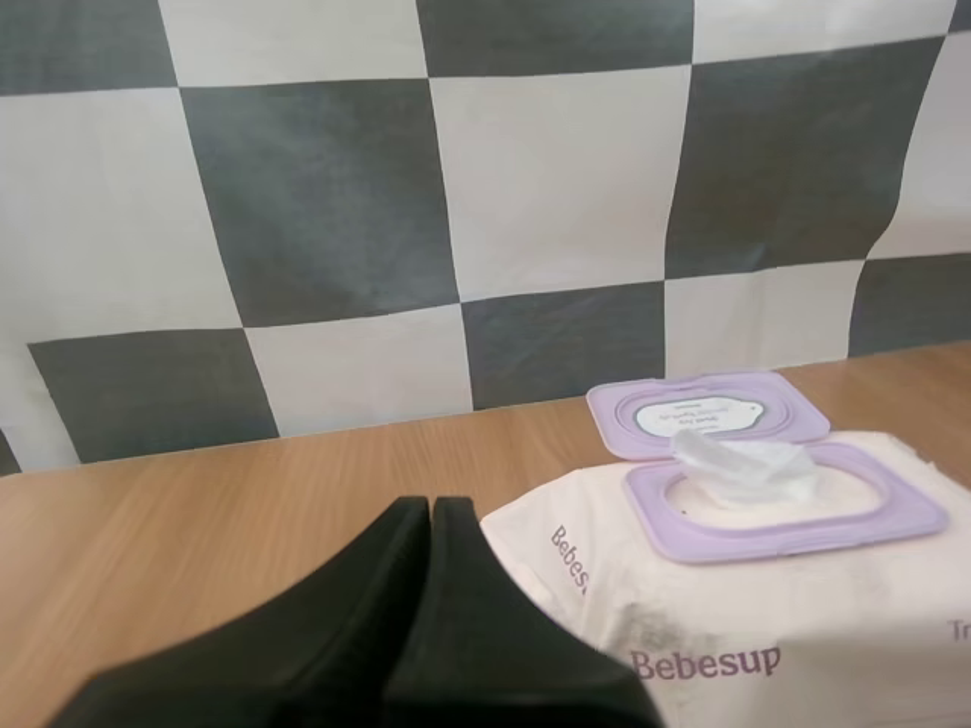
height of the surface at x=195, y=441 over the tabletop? It's 0.0 cm up.
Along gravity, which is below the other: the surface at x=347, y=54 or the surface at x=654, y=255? The surface at x=654, y=255 is lower.
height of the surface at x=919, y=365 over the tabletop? Its height is 0.0 cm.
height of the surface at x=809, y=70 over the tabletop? It's 22.2 cm up.
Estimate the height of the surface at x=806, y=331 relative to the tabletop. It's 2.9 cm up.
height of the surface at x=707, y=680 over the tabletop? Its height is 5.2 cm.
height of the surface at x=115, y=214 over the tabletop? Its height is 17.8 cm.
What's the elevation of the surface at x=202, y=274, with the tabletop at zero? It's 13.2 cm up.
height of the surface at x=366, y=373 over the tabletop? Its height is 4.3 cm.
